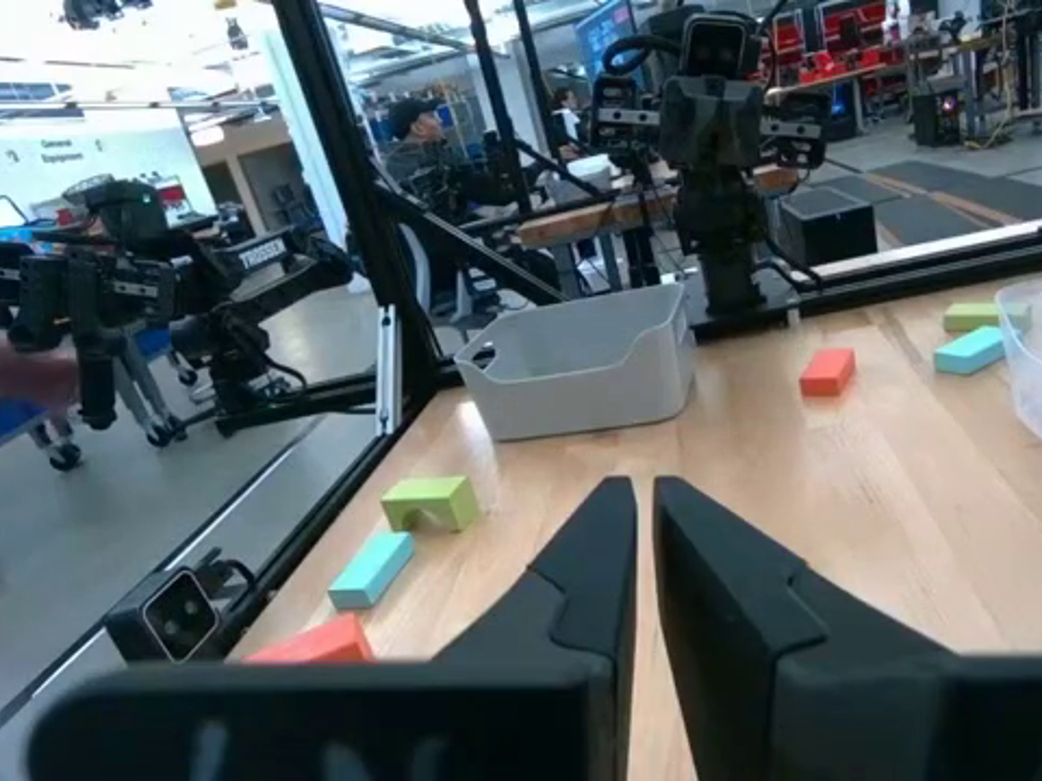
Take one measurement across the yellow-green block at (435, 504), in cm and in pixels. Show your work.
Real span ≈ 6.8 cm
Endpoints: (383, 504), (476, 504)
Span in pixels = 476 − 383 = 93 px
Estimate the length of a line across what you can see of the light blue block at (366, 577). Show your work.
Real span ≈ 6.3 cm
Endpoints: (341, 608), (403, 533)
Span in pixels = √((403 − 341)² + (608 − 533)²) = 97 px
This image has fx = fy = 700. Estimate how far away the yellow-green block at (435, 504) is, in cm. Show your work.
Depth = focal length × real span / span in pixels = 700 × 6.8 / 93 = 51.2 cm
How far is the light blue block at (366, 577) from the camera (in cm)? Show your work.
Depth = focal length × real span / span in pixels = 700 × 6.3 / 97 = 45.5 cm
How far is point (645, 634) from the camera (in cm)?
35.1
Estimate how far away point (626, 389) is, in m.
0.57
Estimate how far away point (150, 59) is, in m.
4.50
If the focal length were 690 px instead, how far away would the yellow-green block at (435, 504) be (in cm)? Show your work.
Depth = focal length × real span / span in pixels = 690 × 6.8 / 93 = 50.5 cm
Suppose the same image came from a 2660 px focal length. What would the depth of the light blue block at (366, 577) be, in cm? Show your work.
Depth = focal length × real span / span in pixels = 2660 × 6.3 / 97 = 172.8 cm
